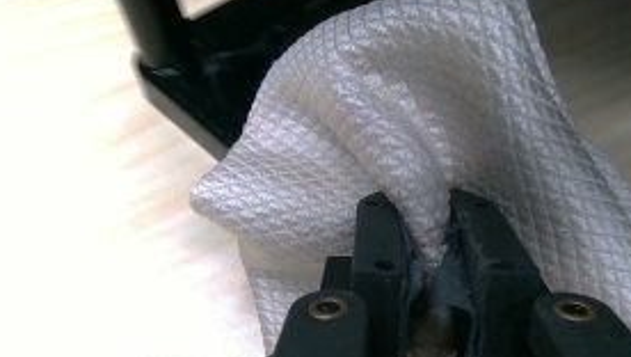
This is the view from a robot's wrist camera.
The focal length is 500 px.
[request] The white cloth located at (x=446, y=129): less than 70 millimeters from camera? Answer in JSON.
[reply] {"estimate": false}
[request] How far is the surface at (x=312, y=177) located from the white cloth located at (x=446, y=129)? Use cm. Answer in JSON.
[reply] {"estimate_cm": 2.7}
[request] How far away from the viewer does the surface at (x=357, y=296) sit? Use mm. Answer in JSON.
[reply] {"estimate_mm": 69}
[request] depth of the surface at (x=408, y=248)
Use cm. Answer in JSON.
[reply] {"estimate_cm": 8.7}
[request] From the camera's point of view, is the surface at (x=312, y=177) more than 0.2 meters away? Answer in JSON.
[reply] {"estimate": false}
